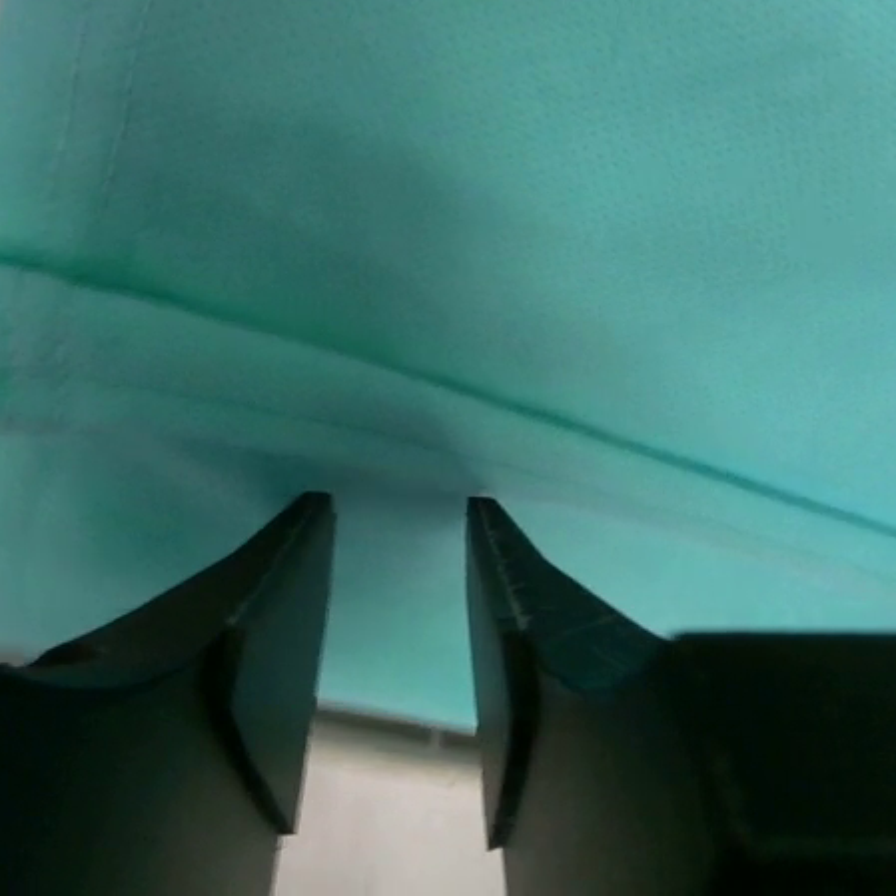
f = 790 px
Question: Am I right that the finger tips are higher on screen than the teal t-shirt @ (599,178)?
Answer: No.

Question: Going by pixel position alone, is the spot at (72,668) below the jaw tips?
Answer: Yes.

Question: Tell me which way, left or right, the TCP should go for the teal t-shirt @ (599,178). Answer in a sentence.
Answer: Aligning the TCP with the teal t-shirt @ (599,178) requires a shift to the right.

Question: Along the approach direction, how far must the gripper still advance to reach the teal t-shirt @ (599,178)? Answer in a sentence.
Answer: In the gripper's forward direction, the gap from the tips to the teal t-shirt @ (599,178) measures 2.3 centimetres.

